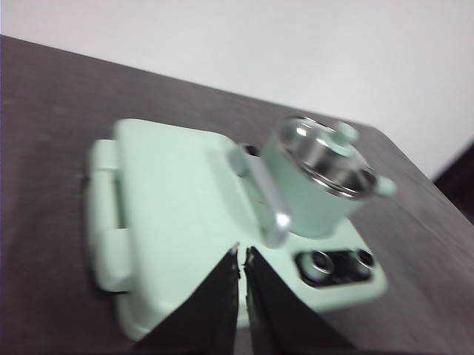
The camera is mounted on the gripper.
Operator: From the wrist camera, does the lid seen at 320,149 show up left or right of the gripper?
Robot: right
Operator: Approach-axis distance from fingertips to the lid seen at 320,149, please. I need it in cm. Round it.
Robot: 32
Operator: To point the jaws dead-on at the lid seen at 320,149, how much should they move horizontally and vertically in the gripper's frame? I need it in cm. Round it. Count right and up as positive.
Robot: [10, -5]
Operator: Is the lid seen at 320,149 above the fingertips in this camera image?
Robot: yes
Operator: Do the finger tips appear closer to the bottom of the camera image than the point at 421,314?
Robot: no
